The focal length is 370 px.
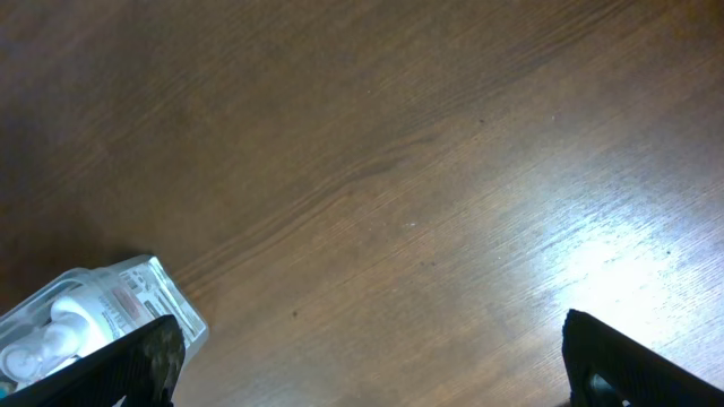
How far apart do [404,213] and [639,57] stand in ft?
0.851

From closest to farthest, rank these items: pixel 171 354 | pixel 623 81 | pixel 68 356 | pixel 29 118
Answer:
pixel 171 354
pixel 68 356
pixel 623 81
pixel 29 118

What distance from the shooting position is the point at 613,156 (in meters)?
0.347

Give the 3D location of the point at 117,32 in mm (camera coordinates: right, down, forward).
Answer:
(-237, -167, 356)

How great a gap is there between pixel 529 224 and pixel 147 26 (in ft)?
1.381

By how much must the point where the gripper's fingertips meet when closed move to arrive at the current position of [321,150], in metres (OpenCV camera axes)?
(-0.036, -0.085, 0.266)

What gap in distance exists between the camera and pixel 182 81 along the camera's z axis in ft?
1.177

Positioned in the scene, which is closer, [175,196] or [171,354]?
[171,354]

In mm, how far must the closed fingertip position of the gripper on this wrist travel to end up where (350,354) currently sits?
320

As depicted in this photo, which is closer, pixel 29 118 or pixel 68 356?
pixel 68 356

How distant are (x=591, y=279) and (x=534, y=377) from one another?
0.386ft

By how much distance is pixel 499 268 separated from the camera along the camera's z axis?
1.205 ft

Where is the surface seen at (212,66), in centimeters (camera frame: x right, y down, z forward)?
(-14.3, -13.3, 35.5)

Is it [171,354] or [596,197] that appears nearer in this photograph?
[171,354]

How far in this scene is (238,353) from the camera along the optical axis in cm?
39.5

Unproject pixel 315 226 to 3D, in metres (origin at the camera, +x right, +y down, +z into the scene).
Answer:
(-0.044, 0.025, 0.371)

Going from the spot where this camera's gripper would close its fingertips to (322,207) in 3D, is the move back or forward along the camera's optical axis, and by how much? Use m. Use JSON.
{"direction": "forward", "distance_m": 0.273}

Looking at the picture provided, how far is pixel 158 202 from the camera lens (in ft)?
1.235

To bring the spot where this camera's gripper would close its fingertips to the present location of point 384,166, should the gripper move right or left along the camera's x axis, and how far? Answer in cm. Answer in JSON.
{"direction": "right", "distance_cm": 2.5}

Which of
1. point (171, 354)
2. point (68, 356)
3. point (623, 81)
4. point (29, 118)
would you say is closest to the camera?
point (171, 354)

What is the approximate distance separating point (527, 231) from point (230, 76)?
32.9 centimetres

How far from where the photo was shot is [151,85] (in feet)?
1.185

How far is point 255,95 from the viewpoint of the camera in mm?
357

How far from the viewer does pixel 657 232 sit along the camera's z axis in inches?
13.95

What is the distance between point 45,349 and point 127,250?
0.127 m

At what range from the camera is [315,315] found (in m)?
0.384

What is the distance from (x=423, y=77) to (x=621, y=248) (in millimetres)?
257
